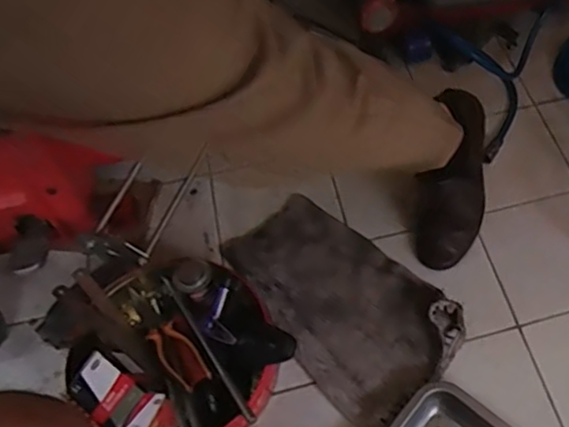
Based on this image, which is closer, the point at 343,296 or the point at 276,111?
the point at 276,111

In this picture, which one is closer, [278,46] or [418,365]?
[278,46]

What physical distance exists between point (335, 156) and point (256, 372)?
393mm

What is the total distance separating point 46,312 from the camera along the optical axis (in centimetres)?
98.3

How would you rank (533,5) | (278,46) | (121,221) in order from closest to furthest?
(278,46), (121,221), (533,5)

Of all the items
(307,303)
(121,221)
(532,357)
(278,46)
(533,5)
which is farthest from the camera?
(533,5)

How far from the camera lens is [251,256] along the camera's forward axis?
96.8 centimetres

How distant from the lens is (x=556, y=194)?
0.965 meters

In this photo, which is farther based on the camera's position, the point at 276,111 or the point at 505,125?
the point at 505,125

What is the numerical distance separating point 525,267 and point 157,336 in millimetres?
537

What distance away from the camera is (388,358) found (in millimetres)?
853

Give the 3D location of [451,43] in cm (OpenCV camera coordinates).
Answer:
(29.2, -30.0, 105.7)

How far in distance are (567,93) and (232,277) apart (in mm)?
699

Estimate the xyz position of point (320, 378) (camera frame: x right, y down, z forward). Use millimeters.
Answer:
(51, 225, 856)

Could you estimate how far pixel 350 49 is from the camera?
510 millimetres

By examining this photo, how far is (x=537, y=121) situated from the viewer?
3.479ft

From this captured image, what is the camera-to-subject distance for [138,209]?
1041 mm

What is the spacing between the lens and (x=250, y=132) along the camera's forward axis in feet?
1.477

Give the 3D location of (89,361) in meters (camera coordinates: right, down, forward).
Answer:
(-0.231, 0.180, 0.815)

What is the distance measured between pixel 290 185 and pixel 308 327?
254 mm

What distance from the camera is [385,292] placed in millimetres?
909

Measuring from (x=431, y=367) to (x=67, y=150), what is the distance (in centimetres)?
58.2

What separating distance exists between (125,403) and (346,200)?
1.434ft
